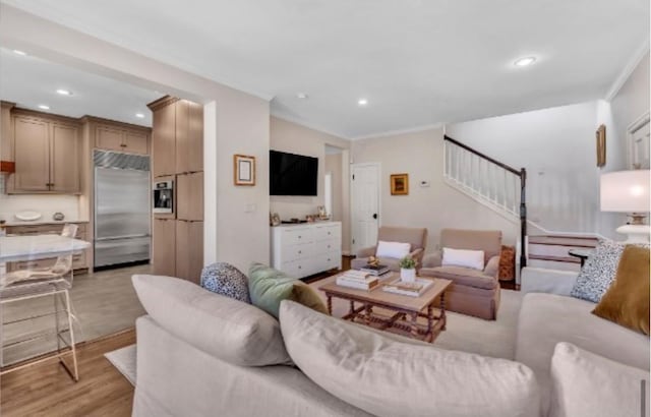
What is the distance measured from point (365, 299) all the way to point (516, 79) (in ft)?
9.80

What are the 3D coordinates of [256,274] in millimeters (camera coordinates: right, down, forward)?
(-344, 328, 1514)

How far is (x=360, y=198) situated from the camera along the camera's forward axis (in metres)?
6.30

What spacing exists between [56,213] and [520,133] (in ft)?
26.5

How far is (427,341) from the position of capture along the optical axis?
2.41 m

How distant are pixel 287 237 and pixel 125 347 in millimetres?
2135

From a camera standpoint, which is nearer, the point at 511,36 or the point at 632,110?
the point at 511,36

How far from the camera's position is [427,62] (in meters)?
2.96

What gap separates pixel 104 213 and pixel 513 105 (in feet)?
21.3

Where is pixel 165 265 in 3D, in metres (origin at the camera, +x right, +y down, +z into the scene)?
(-2.09, 0.75, 3.94)

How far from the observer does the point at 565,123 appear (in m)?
5.14

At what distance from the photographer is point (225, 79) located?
3.27 meters

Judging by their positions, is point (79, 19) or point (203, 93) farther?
point (203, 93)

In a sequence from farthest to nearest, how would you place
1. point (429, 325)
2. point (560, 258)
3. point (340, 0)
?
point (560, 258) > point (429, 325) > point (340, 0)

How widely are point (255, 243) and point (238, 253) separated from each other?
0.27 meters

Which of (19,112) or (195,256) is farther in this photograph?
(19,112)

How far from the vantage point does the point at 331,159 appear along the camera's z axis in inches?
279

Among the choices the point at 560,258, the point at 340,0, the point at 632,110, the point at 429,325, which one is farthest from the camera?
the point at 560,258

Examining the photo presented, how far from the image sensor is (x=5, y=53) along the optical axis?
109 inches

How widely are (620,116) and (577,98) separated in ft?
2.57

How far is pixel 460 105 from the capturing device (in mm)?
4250

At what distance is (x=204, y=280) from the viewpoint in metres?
1.46

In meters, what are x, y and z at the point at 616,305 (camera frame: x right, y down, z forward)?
(1.60, 0.53, 1.66)
